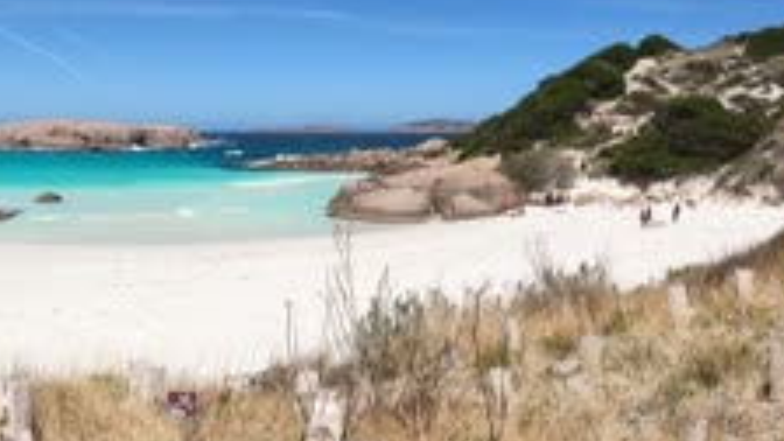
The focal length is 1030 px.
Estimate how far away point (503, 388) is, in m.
5.635
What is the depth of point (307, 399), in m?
5.762
